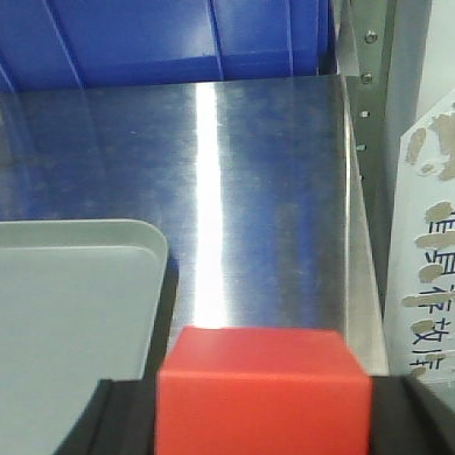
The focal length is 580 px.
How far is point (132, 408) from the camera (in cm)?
10.0
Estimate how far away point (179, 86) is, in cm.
52.9
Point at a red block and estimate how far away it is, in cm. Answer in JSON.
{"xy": [264, 407], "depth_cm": 8.6}
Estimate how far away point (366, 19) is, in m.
0.62
